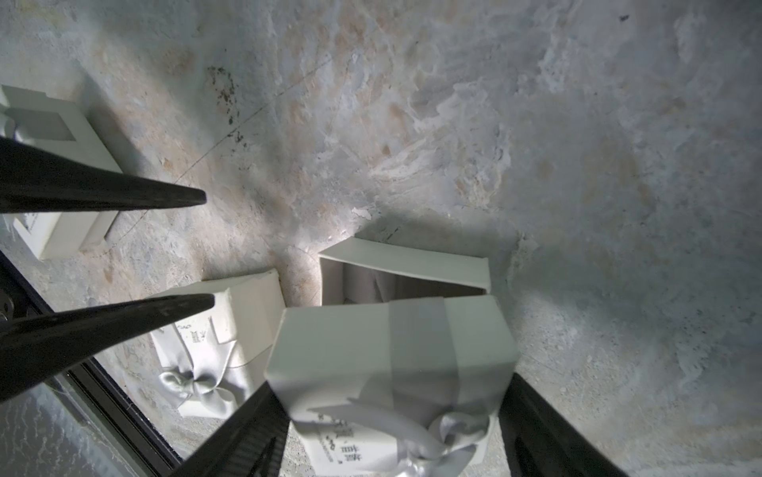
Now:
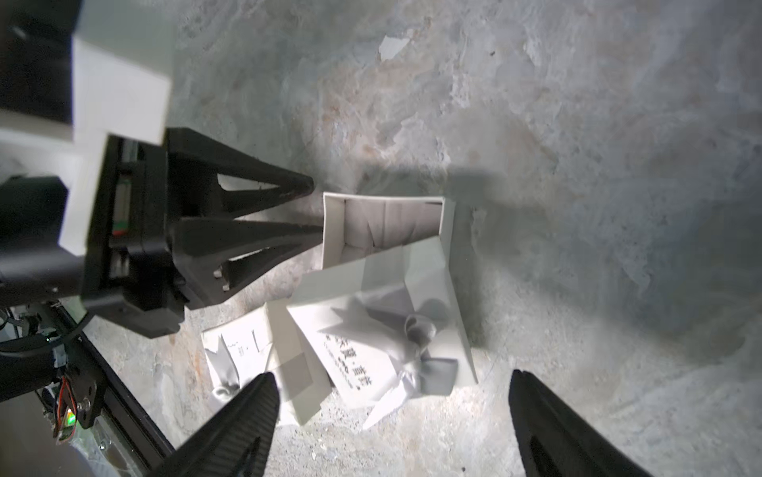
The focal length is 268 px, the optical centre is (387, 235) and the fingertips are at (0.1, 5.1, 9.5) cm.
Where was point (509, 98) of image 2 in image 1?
[623, 100]
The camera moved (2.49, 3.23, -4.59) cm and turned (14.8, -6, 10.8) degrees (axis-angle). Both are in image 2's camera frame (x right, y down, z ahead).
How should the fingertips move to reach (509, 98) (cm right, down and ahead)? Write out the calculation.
Match in image 1: (623, 100)
Lens distortion: small
Without the rotation = (623, 100) rotated by (-14.8, 6, -10.8) degrees = (623, 128)
Shift in x = 623 - 509 = 114 px
Pixels from centre = 623 - 387 = 236 px
Depth = (focal length · move right - pixels from centre · move ahead) / shift = (268 · 2.49 - 236 · (-4.59)) / 114 = (667.32 - (-1083.24)) / 114 = 1750.56 / 114 = 15.4 cm
Right of the camera ≈ 7.0 cm
Down from the camera ≈ -7.4 cm
From the fingertips = (right, down, depth) - fingertips = (7.0, -7.4, 15.4) - (0.1, 5.1, 9.5) = (6.9, -12.5, 5.9) cm
Is that point where the fingertips would close? no
